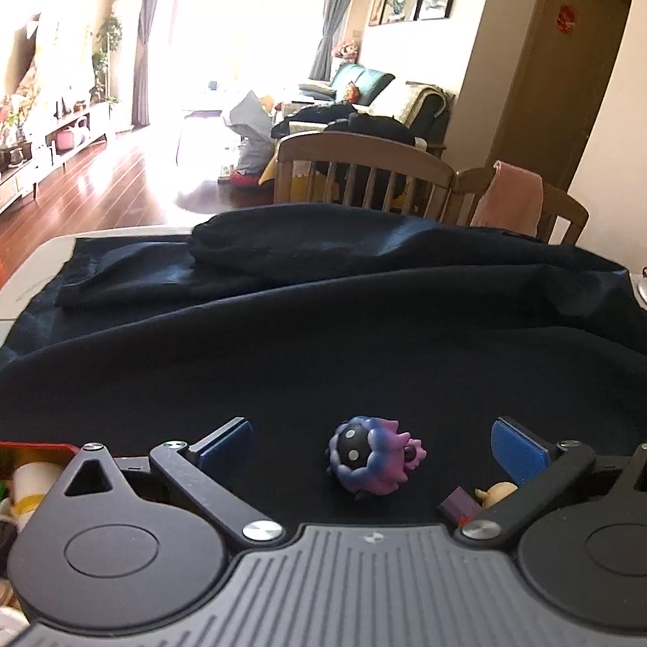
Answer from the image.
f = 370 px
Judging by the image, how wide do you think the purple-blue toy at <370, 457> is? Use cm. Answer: 5.3 cm
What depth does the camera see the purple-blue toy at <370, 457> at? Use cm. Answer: 21.2 cm
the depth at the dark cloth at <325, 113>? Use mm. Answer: 1883 mm
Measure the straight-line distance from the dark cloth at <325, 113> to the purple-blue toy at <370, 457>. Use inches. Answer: 84.9 in
